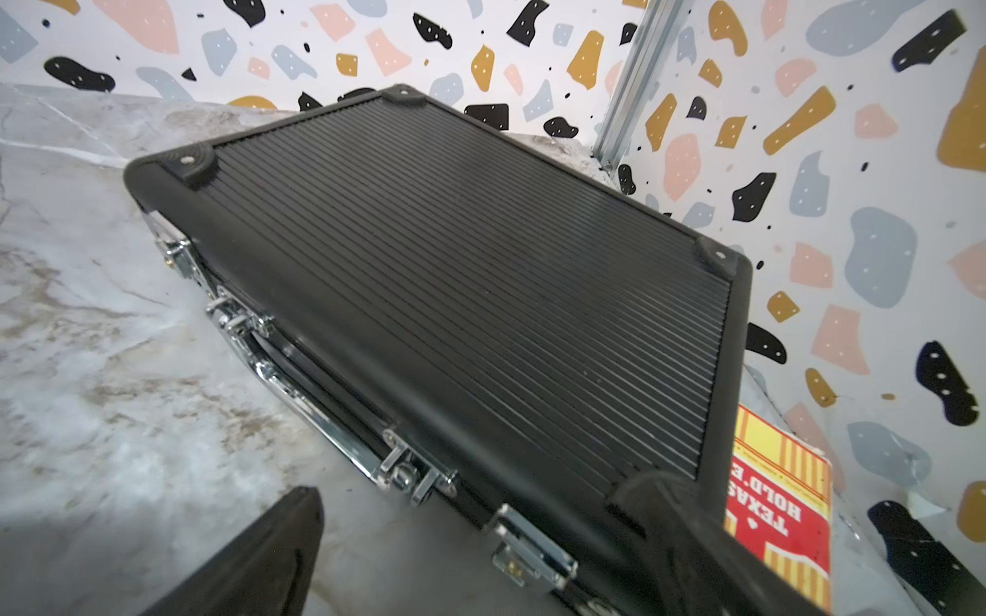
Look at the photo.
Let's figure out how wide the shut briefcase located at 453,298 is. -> roughly 28.7 cm
